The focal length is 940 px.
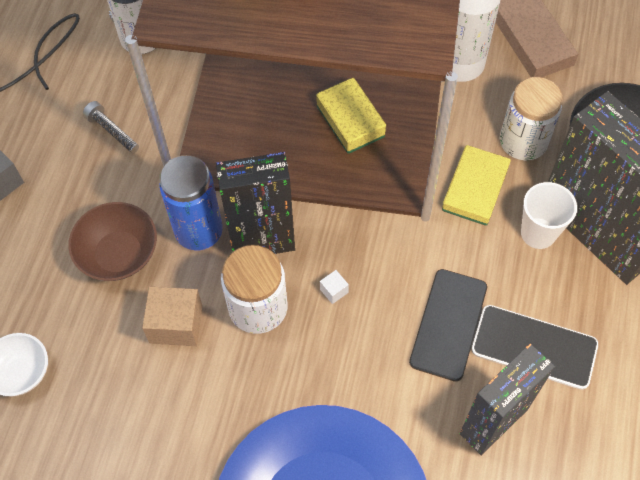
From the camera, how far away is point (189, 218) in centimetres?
119.8

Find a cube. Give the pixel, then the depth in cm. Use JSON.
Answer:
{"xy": [334, 286], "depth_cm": 122.9}

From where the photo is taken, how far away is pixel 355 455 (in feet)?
3.77

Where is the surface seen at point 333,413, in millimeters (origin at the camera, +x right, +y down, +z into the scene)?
(17, 215, 1162)

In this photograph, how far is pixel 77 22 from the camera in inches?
57.65

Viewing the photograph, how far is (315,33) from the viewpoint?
104.8 centimetres

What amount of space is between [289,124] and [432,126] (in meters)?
0.21

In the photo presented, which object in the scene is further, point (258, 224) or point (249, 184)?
point (258, 224)

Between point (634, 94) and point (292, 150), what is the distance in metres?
0.50

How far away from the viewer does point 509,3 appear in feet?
4.73

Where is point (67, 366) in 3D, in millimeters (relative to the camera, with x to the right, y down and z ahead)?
(-326, 163, 1212)

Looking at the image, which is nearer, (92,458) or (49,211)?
(92,458)

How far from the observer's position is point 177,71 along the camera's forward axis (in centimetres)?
142.5

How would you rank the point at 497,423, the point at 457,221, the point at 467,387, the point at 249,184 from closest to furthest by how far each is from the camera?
1. the point at 497,423
2. the point at 249,184
3. the point at 467,387
4. the point at 457,221

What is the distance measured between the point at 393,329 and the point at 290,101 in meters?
0.38

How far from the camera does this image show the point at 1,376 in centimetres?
120.1

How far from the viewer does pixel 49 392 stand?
1196mm

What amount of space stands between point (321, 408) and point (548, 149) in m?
0.51
